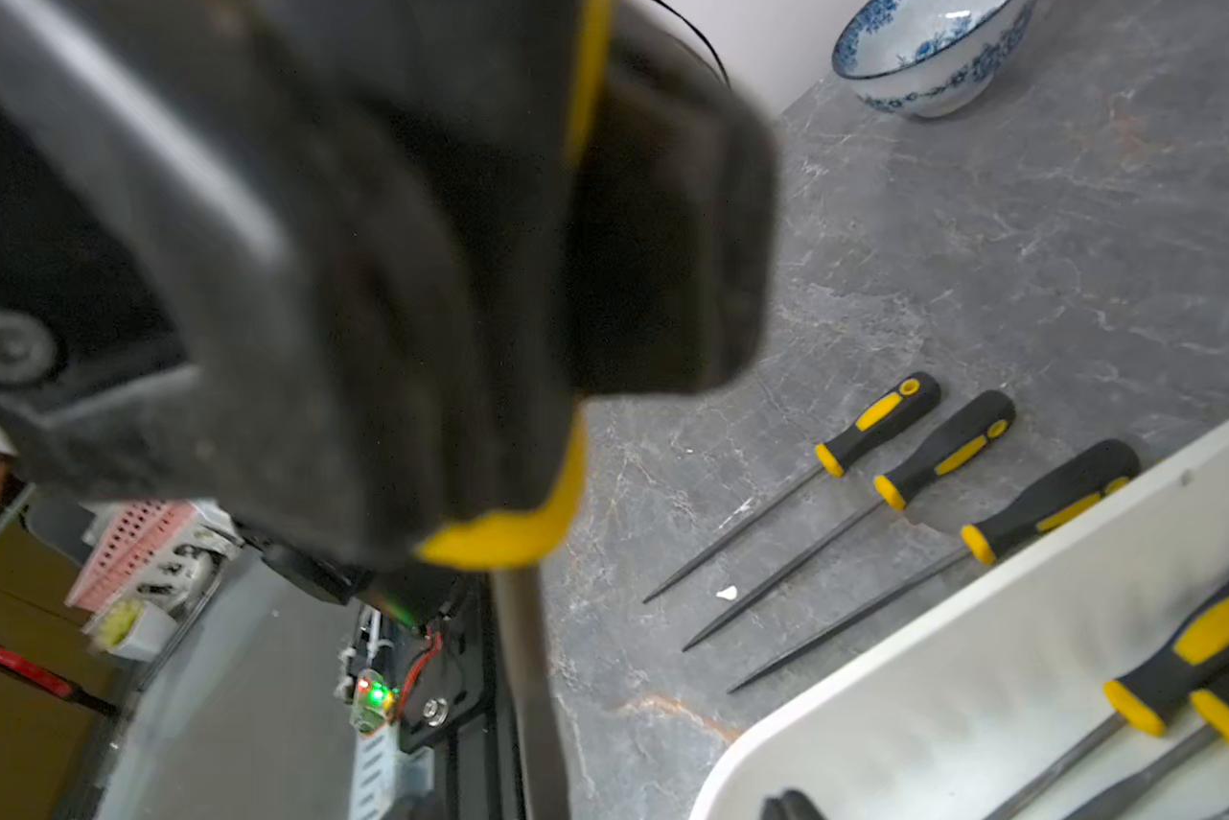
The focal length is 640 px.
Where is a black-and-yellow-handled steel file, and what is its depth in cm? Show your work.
Location: (903, 405)
Edge pixels: (642, 601), (935, 381)
Apparent size = √((935 - 642)² + (601 - 381)²) = 366 px
Real size ≈ 17.5 cm
Depth = focal length × real size / apparent size = 640 × 17.5 / 366 = 30.6 cm
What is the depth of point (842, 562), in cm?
28.9
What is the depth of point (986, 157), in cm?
37.2
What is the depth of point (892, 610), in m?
0.264
